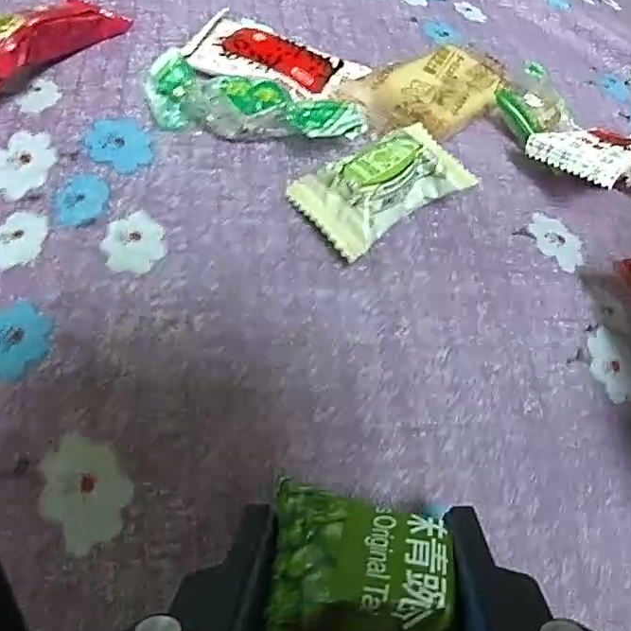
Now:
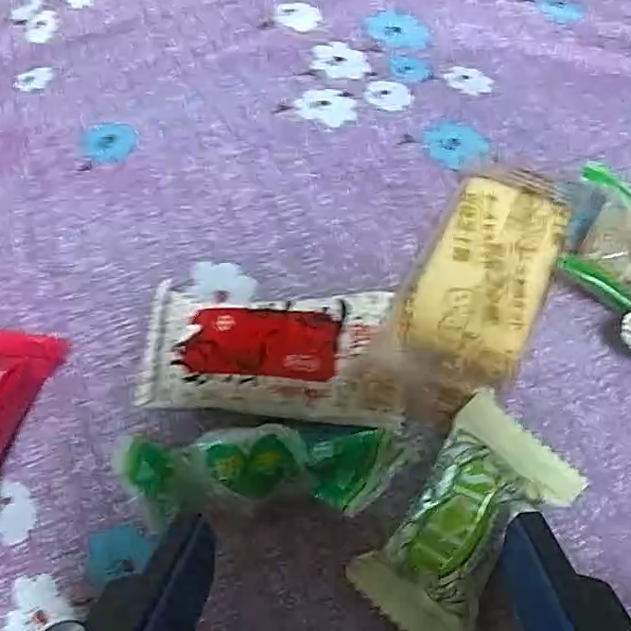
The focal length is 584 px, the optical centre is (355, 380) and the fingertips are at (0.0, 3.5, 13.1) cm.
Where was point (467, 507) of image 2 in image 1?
[394, 153]
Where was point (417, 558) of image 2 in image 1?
[348, 171]
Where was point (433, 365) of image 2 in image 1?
[391, 107]
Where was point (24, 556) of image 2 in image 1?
[32, 120]
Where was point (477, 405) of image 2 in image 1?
[415, 128]
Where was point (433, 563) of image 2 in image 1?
[359, 176]
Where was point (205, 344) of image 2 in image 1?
[241, 42]
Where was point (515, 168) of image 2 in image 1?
[482, 53]
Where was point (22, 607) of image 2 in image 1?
[11, 149]
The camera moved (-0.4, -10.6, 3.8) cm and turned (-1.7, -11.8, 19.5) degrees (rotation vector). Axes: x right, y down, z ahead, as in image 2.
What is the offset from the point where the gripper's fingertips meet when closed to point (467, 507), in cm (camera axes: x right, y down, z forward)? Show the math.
Same point in image 1: (394, 153)
Lens distortion: large, but it has little effect on this depth
Corrected for the turn = (394, 153) rotated by (1.7, 11.8, -19.5) degrees = (432, 107)
Parallax in y = 107 - 507 = -400 px
Pixels from centre = 107 - 380 = -273 px
Depth = (focal length * move down - pixels from centre * move ahead) / parallax = (584 * (-10.6) - (-273) * 3.8) / (-400) = (-6190.4 - (-1037.4)) / (-400) = -5153 / (-400) = 12.9 cm
Right of the camera ~ 2.6 cm
Down from the camera ~ 2.9 cm
Offset = (right, down, depth) - fingertips = (2.6, 2.9, 12.9) - (0.0, 3.5, 13.1) = (2.6, -0.6, -0.2) cm
Between the fingers? maybe
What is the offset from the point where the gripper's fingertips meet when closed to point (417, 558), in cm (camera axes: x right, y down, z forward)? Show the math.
Same point in image 1: (348, 171)
Lens distortion: small
Corrected for the turn = (348, 171) rotated by (1.7, 11.8, -19.5) degrees = (394, 144)
Parallax in y = 144 - 558 = -414 px
Pixels from centre = 144 - 380 = -236 px
Depth = (focal length * move down - pixels from centre * move ahead) / parallax = (584 * (-10.6) - (-236) * 3.8) / (-414) = (-6190.4 - (-896.8)) / (-414) = -5293.6 / (-414) = 12.8 cm
Right of the camera ~ 1.4 cm
Down from the camera ~ 4.1 cm
Offset = (right, down, depth) - fingertips = (1.4, 4.1, 12.8) - (0.0, 3.5, 13.1) = (1.4, 0.6, -0.3) cm
Between the fingers? yes
